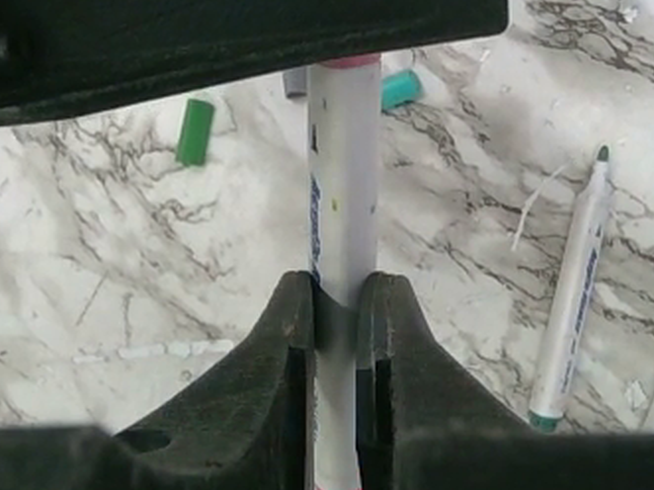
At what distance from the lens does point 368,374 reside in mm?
96

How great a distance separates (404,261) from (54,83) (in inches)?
9.05

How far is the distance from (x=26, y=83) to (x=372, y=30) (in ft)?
0.166

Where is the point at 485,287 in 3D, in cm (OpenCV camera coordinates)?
(6.4, 1.7, 31.4)

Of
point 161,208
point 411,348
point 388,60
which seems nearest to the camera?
point 411,348

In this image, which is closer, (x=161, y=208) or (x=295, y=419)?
(x=295, y=419)

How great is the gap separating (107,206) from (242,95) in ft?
0.293

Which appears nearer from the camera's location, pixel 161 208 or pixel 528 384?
pixel 528 384

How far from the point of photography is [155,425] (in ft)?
0.266

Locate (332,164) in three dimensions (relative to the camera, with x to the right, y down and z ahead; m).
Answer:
(0.001, -0.014, 0.133)

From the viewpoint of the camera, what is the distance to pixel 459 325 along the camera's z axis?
0.318 metres

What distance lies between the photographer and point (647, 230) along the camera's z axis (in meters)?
0.289

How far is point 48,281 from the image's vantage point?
1.323ft

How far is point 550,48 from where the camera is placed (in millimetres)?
305

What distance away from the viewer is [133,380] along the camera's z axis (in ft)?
1.249

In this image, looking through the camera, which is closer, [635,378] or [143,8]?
[143,8]

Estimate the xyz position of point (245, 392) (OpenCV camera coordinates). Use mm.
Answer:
(-9, 16, 90)

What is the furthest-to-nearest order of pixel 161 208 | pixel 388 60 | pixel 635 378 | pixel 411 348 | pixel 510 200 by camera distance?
pixel 161 208 → pixel 388 60 → pixel 510 200 → pixel 635 378 → pixel 411 348

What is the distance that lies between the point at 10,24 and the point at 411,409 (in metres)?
0.078

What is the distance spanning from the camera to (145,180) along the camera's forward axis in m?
0.382

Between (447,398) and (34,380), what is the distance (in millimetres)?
359

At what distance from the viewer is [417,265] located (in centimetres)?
32.5
